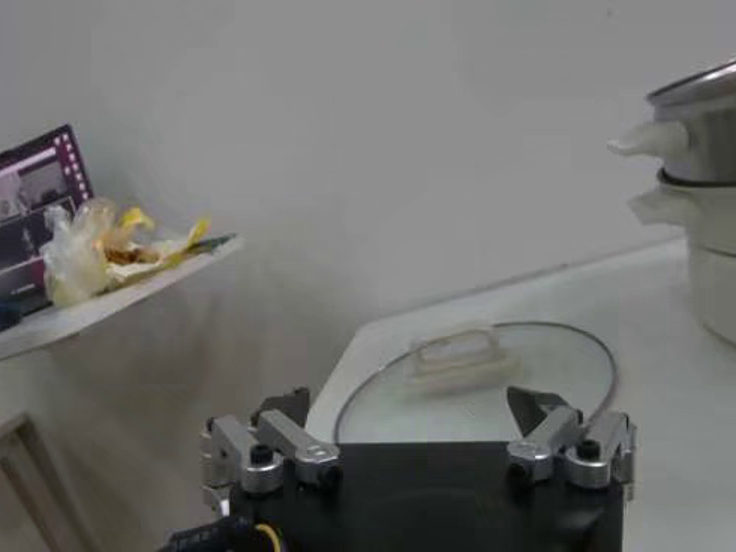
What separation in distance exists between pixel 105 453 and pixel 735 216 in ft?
4.111

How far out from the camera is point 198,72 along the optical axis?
810 mm

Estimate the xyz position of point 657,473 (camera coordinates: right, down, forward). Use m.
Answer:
(0.193, 0.131, 0.321)

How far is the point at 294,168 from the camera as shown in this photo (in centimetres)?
81.8

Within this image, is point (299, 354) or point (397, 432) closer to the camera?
point (397, 432)

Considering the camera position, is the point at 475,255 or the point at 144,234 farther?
the point at 475,255

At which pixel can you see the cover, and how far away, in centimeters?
(475, 375), 49.2 centimeters

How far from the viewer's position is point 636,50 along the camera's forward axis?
64.4cm

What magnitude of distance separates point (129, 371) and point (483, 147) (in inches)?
32.97

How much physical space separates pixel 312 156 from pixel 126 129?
34.8 cm

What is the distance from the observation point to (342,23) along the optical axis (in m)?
0.731

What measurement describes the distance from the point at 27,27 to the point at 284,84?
1.574 feet

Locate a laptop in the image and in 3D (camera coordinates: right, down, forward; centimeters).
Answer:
[3,218], at (-64.6, -10.2, 88.5)

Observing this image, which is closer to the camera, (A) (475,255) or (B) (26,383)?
(A) (475,255)

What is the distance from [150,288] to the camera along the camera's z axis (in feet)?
1.765

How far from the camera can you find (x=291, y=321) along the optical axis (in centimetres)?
90.5

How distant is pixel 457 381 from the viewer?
0.532m

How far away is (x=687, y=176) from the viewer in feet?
1.285

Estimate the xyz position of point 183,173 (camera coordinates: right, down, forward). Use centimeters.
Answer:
(-32.2, -17.9, 87.2)
